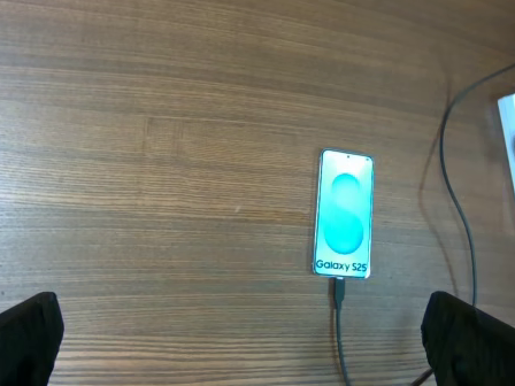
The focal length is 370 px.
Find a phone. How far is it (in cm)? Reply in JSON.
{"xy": [343, 226], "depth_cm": 43.2}
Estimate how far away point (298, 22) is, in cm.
46.4
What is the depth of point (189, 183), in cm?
40.0
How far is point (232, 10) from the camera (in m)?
0.44
